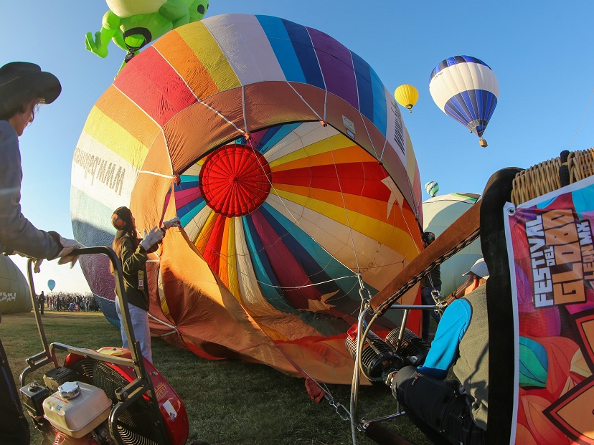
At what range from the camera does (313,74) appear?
4.48 meters

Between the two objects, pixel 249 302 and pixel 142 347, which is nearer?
pixel 142 347

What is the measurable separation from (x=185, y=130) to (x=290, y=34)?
1.87m

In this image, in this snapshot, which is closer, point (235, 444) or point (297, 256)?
point (235, 444)

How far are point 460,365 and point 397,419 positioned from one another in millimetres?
1498

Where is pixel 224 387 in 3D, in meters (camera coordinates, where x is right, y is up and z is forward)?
(-0.60, -1.37, 3.48)

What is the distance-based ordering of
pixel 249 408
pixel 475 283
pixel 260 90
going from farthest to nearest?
pixel 260 90 → pixel 249 408 → pixel 475 283

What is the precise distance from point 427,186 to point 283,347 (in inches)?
617

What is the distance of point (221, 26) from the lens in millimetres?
4678

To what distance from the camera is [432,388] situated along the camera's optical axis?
5.09ft

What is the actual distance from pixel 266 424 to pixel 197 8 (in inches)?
272

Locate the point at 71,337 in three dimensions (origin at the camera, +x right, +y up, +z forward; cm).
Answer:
(-315, -161, 588)

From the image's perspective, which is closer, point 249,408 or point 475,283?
point 475,283

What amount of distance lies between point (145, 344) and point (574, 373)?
121 inches

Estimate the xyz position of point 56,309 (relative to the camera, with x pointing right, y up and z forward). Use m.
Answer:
(-13.06, -4.71, 22.80)

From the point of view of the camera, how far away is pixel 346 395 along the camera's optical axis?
3.42 metres

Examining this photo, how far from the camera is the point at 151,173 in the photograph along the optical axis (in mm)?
3807

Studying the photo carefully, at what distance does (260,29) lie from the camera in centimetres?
474

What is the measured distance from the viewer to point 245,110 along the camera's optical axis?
3.95 m

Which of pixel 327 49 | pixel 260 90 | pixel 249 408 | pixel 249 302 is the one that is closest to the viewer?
pixel 249 408

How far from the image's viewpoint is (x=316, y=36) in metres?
5.02

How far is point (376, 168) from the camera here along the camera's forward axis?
17.4 ft

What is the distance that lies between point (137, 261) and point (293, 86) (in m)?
2.30
